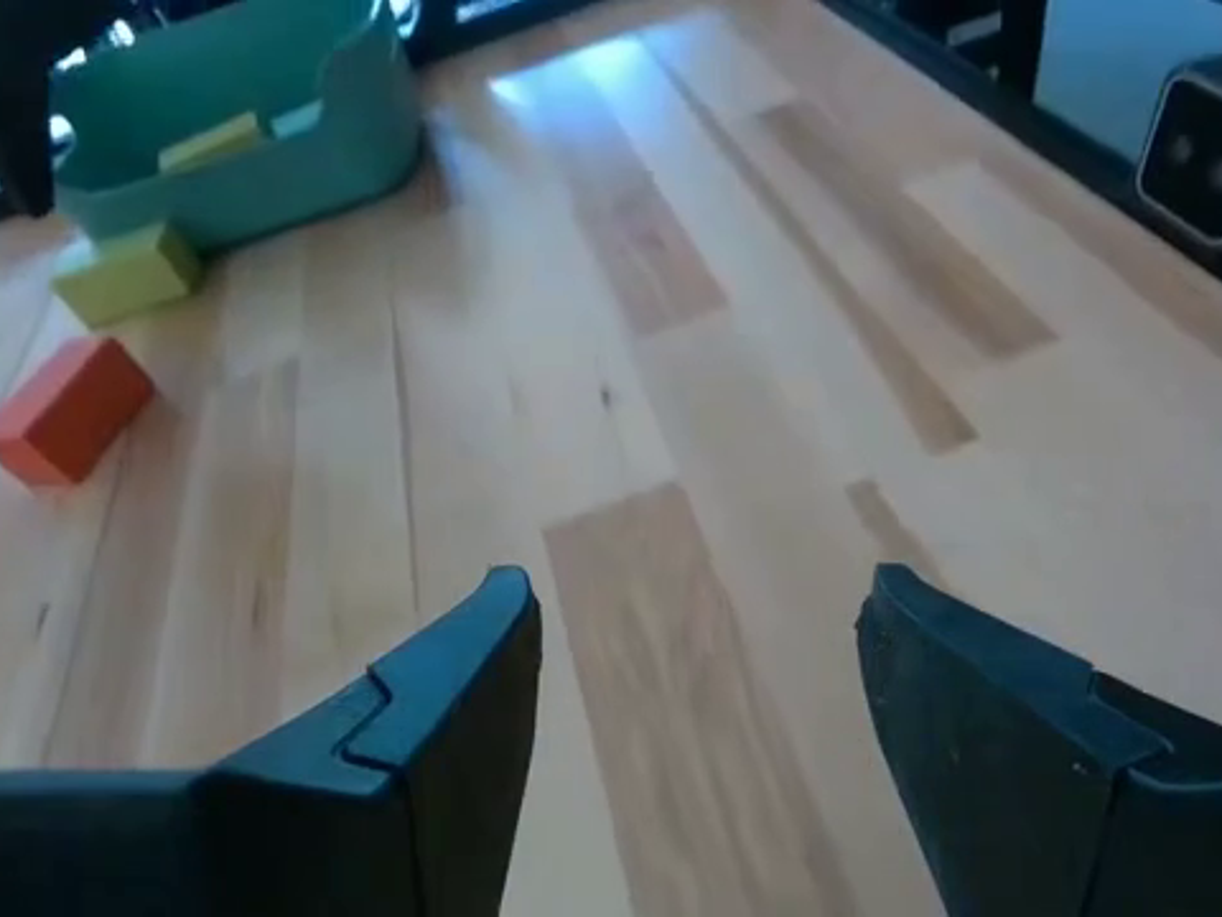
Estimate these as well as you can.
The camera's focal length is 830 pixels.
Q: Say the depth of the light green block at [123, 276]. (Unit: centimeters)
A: 41.6 cm
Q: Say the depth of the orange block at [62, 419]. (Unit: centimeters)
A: 33.7 cm
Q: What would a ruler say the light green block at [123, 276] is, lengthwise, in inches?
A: 2.8 in
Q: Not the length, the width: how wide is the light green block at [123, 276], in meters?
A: 0.038 m
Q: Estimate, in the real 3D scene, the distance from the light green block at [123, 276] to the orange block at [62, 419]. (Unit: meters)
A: 0.113 m
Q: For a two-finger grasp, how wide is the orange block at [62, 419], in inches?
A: 1.7 in
